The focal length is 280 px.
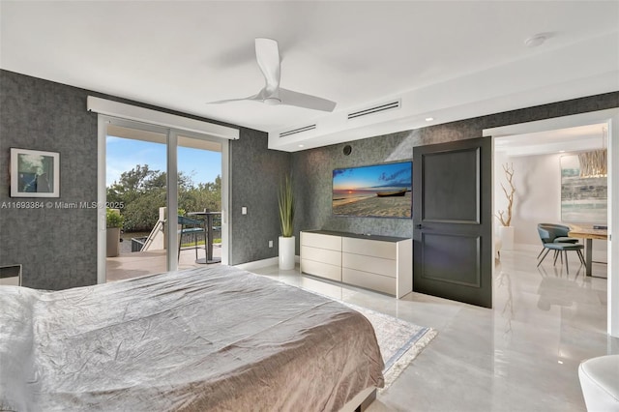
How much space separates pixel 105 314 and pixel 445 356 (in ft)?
8.07

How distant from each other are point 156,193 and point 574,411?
4579 millimetres

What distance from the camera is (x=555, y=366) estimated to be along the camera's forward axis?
2.11 m

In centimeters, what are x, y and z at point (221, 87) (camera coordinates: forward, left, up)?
(321, 102, 138)

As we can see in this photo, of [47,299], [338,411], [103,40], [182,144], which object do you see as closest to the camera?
[338,411]

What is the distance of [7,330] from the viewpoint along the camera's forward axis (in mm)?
1190

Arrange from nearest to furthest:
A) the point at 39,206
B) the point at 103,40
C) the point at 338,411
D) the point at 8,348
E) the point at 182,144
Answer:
the point at 8,348
the point at 338,411
the point at 103,40
the point at 39,206
the point at 182,144

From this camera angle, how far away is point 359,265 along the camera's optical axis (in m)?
4.06

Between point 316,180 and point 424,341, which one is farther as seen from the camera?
point 316,180

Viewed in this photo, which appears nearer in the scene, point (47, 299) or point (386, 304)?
point (47, 299)

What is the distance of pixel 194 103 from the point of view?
3709 millimetres

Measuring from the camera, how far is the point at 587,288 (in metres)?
3.92

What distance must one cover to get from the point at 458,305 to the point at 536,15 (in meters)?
2.95

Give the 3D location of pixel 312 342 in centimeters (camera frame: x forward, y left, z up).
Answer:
(131, -2, -65)

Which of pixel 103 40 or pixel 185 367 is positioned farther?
pixel 103 40

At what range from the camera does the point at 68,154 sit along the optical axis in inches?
124

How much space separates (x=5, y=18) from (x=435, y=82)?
379cm

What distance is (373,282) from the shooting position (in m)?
3.88

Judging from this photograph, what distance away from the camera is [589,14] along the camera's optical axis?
1.96 metres

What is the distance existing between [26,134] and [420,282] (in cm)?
497

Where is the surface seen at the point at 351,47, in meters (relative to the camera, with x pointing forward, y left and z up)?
(2.40, -0.37, 1.38)

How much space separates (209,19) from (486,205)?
3358 mm

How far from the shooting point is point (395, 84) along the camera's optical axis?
317 centimetres
